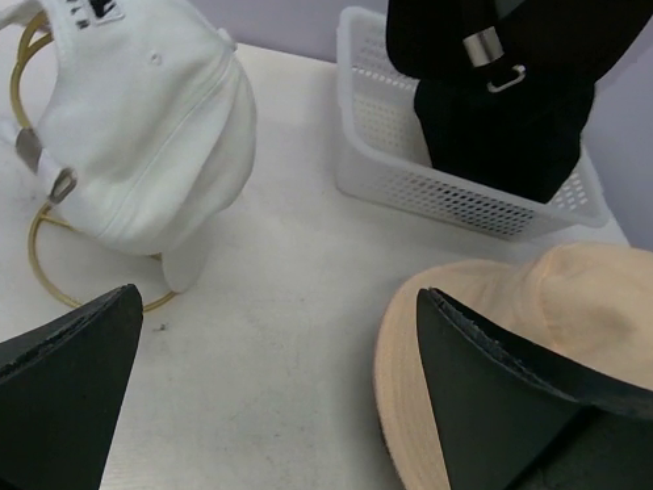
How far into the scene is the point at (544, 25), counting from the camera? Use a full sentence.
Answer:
Seen from the camera, the point at (544, 25) lies at a depth of 0.347 m.
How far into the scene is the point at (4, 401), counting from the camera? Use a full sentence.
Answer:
Seen from the camera, the point at (4, 401) lies at a depth of 0.078 m.
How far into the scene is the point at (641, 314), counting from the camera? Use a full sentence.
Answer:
Seen from the camera, the point at (641, 314) lies at a depth of 0.304 m.
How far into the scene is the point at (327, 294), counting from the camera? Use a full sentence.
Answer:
Seen from the camera, the point at (327, 294) lies at a depth of 0.529 m.
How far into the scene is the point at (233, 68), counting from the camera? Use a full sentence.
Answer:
Seen from the camera, the point at (233, 68) lies at a depth of 0.305 m.
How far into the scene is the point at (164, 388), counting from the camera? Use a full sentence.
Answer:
Seen from the camera, the point at (164, 388) lies at a depth of 0.413 m.
